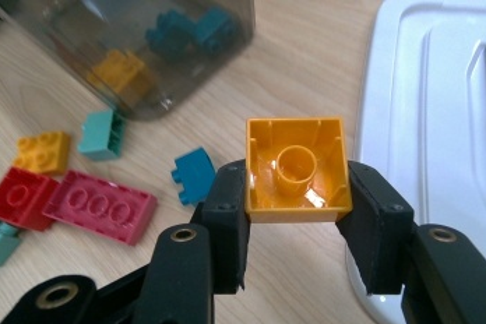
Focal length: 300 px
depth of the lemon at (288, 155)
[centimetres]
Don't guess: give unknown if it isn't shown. unknown
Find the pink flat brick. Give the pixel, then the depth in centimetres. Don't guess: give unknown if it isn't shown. (98, 208), 18.7 centimeters
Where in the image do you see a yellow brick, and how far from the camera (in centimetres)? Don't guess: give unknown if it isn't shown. (42, 152), 20.3 centimeters
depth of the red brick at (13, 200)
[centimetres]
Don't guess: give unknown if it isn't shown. About 18.4 centimeters.
